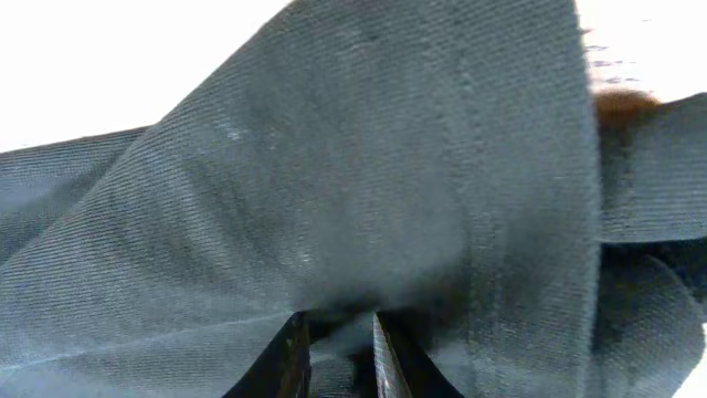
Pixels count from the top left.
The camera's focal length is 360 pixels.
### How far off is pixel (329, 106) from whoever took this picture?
3.2 in

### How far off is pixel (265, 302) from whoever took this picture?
3.9 in

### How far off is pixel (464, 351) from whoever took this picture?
3.6 in

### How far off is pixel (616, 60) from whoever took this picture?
2.8 in

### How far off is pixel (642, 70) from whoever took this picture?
2.8 in

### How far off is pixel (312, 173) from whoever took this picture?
3.4 in

